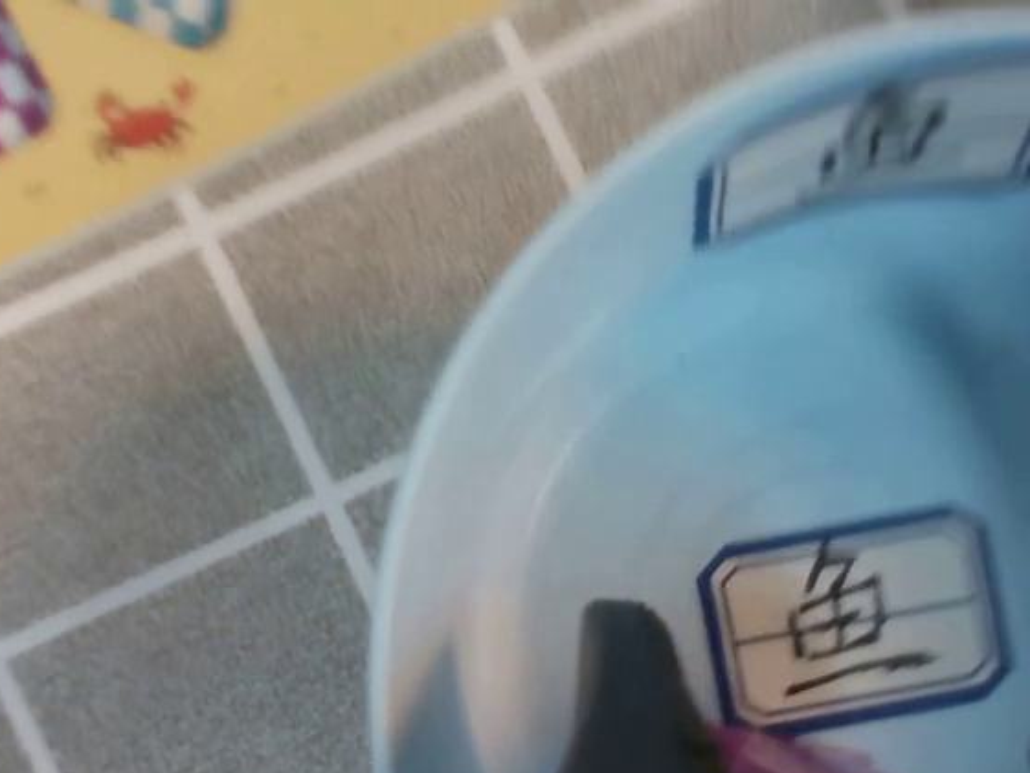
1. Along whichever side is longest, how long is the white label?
1.4 in.
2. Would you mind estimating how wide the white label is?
0.9 in.
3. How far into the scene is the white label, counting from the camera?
5.7 in.
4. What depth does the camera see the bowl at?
5.4 in.
